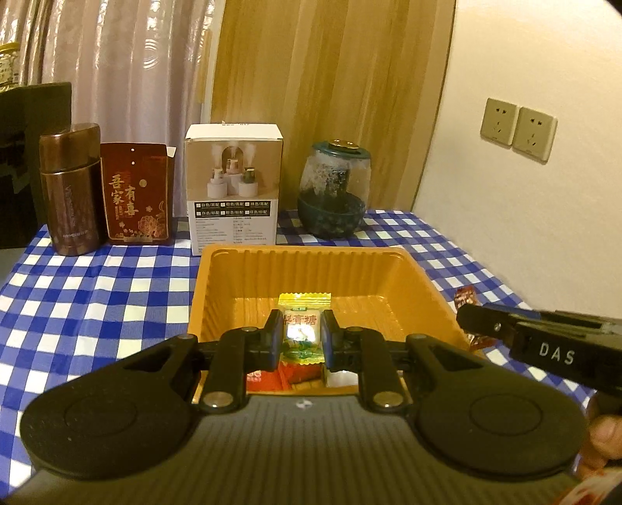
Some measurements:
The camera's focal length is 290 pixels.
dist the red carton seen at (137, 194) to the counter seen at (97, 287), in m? It comes to 0.151m.
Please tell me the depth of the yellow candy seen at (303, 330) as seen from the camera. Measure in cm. Roughly 14.4cm.
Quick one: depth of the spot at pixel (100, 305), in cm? Approximately 29.6cm.
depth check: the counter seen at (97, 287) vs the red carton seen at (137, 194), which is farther The red carton sits farther back.
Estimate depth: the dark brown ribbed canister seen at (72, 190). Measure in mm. It's 322mm away.
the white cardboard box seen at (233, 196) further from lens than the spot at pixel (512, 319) yes
